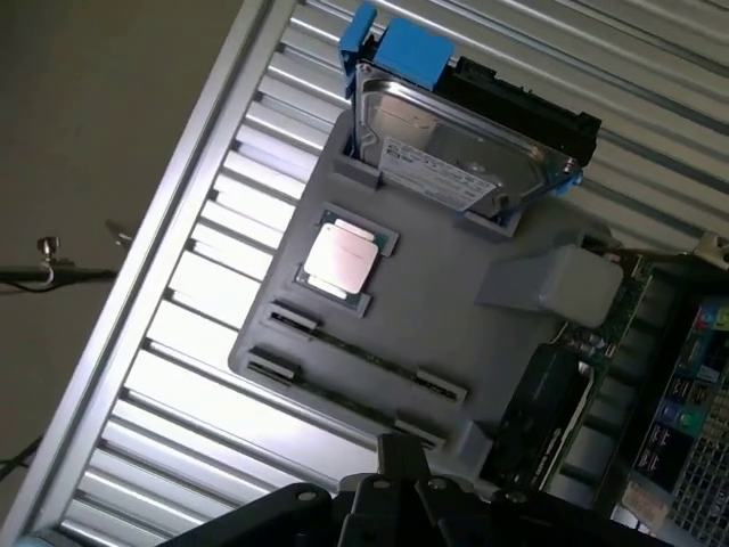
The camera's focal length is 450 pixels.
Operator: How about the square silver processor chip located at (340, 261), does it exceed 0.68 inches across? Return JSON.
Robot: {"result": true}
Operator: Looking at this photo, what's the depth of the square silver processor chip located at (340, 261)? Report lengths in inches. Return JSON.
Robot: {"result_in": 12.1}
